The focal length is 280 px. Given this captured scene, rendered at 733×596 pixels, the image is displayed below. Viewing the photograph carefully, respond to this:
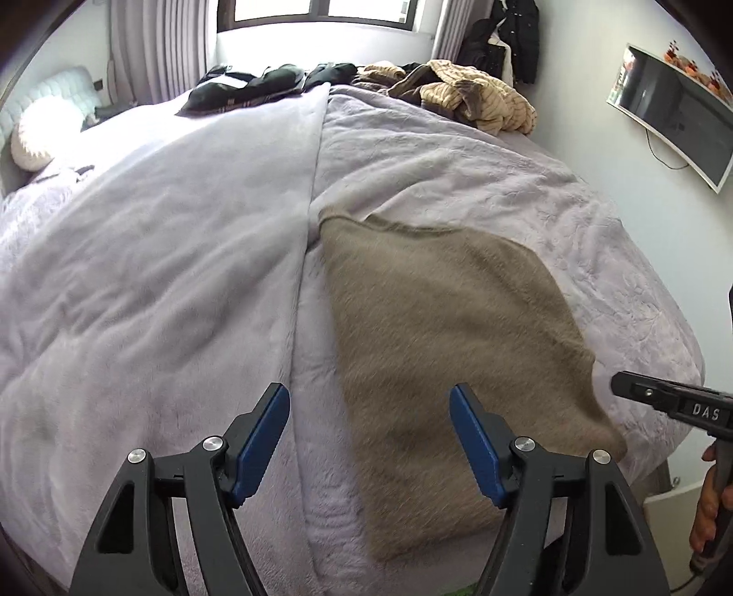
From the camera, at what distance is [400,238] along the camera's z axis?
290mm

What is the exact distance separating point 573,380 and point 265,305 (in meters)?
0.277

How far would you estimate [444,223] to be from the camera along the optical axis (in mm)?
349

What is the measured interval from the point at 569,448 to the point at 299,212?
14.19 inches

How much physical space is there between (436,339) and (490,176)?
41.0 cm

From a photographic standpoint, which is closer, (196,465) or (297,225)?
(196,465)

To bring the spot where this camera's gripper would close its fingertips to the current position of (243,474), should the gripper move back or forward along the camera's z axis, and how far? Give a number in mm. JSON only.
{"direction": "back", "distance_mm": 68}

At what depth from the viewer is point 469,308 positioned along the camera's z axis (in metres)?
0.213

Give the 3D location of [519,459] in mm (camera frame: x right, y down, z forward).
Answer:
(42, 41, 63)

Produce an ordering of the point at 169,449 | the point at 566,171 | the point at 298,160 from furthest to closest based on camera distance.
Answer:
the point at 566,171, the point at 298,160, the point at 169,449

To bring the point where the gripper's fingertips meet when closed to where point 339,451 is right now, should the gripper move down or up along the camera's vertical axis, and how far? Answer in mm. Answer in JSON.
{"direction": "down", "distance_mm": 59}

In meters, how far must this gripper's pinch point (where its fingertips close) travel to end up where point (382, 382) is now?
0.038

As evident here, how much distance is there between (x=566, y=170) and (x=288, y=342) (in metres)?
0.744

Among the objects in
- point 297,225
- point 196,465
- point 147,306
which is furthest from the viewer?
point 297,225

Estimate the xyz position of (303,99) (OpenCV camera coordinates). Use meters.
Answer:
(-0.184, -0.595, 0.609)

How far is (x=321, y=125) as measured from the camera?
50.0cm

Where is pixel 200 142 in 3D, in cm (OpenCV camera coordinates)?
(-31.2, -31.6, 38.7)

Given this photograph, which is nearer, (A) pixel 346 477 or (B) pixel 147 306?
(A) pixel 346 477

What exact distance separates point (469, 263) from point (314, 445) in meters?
0.205

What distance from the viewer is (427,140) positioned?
1.558 ft

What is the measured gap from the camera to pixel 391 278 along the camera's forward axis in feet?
0.729

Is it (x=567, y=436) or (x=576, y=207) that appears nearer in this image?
(x=567, y=436)

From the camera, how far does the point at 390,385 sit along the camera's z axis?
16.6 cm

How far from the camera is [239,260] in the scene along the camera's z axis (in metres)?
0.254

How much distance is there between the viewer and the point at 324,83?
68.6 cm

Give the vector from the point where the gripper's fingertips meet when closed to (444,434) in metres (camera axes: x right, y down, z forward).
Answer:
(0.045, 0.037, 0.021)

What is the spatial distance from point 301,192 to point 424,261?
0.205 meters
